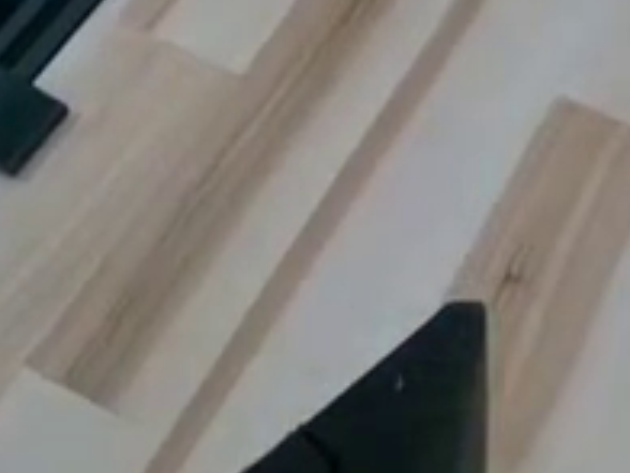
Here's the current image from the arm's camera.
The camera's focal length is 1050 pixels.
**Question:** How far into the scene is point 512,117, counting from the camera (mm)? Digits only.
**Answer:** 301

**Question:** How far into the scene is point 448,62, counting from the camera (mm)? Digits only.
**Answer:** 313

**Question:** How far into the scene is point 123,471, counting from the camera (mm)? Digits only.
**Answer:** 274

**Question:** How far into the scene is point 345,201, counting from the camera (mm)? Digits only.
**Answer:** 298

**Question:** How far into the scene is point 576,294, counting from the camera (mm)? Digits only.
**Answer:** 275

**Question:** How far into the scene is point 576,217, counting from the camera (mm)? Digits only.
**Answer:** 285

